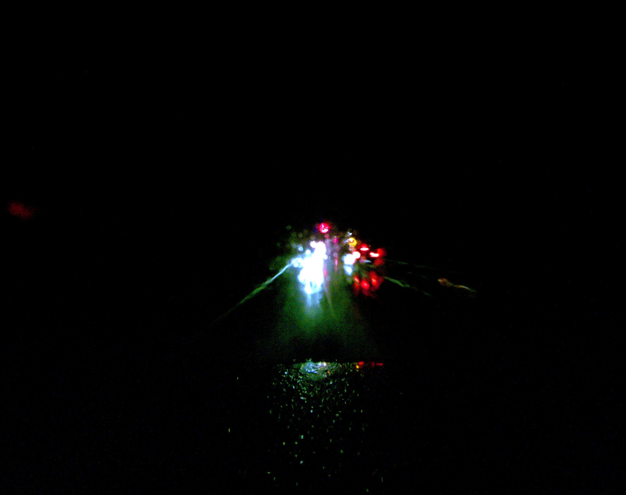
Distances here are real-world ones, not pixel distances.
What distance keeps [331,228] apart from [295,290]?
204ft

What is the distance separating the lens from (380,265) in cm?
1431

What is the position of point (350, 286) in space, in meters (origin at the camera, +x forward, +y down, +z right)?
(8.84, 1.46, 1.44)

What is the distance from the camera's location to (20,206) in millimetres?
4525

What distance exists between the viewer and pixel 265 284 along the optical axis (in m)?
9.39

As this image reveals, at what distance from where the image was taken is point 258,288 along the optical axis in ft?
28.1

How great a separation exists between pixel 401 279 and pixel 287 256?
2242 cm

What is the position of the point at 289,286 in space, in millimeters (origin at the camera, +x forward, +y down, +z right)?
(9332, 1549, -1039)

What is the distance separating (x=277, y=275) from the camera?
12243mm

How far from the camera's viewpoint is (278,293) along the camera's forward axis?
310 inches

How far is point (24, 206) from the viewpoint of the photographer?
427cm

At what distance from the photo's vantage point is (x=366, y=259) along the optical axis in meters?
14.4

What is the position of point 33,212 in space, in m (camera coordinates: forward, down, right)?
(4.56, -0.77, -5.83)

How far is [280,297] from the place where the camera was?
7.33m
